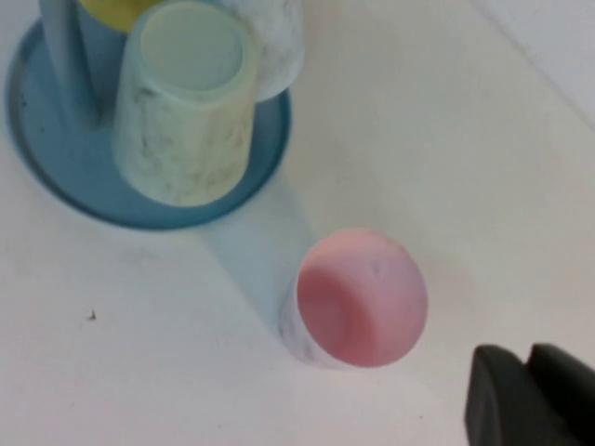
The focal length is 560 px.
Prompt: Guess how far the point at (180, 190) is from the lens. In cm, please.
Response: 30.1 cm

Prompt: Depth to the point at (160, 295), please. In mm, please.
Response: 361 mm

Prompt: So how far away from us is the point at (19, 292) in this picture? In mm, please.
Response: 341 mm

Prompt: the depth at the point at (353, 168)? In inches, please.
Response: 16.8 in

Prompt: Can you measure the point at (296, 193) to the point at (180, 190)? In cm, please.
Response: 12.4 cm

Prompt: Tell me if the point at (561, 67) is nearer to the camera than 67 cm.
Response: yep

